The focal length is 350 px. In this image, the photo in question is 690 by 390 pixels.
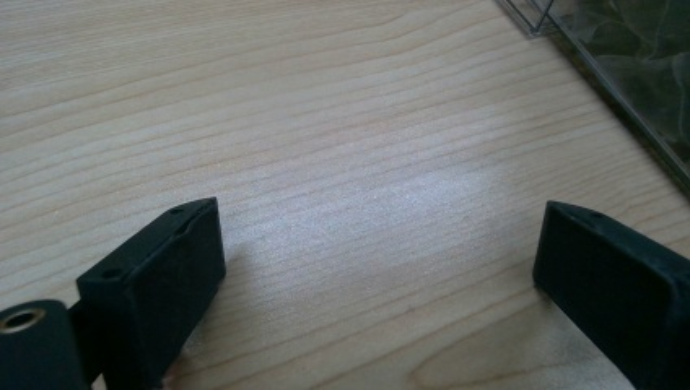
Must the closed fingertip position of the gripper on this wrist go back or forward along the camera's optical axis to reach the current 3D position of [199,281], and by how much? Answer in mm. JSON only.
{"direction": "back", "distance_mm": 35}

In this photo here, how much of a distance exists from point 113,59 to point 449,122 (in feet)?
0.456

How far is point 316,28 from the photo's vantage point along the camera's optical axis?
0.157m

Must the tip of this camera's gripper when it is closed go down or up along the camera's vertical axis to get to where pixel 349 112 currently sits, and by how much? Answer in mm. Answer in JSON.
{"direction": "up", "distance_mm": 38}

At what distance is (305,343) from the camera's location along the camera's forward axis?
101mm

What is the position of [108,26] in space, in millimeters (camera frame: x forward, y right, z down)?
(151, -102, -73)

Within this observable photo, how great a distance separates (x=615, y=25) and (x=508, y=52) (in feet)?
0.135

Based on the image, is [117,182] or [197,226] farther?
[117,182]

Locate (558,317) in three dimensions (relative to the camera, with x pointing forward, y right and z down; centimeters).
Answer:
(10.6, 6.5, 3.8)

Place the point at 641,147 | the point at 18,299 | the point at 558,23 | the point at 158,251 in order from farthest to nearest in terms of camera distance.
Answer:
the point at 558,23
the point at 641,147
the point at 18,299
the point at 158,251

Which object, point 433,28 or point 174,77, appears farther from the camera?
point 433,28

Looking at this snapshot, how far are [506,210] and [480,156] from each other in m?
0.022

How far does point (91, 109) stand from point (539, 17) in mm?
195

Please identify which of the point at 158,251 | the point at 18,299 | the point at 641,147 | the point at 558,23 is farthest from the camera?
the point at 558,23

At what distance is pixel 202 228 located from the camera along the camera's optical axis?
0.079m

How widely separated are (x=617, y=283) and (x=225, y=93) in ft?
0.443

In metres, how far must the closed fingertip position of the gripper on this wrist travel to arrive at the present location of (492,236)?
0.040

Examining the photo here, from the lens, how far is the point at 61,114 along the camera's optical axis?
0.130 m

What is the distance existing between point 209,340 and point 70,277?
47mm

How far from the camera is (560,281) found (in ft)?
0.280

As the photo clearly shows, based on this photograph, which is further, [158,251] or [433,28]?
[433,28]

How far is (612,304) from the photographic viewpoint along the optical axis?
7.1 centimetres

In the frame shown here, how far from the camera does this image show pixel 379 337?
0.103 metres

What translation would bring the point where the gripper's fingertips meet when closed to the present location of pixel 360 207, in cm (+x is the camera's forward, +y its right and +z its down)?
(0.8, -0.5, -0.2)

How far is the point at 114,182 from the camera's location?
119 mm

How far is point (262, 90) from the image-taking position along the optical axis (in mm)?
140

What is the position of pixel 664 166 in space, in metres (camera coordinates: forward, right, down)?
(0.134, 0.123, -0.011)
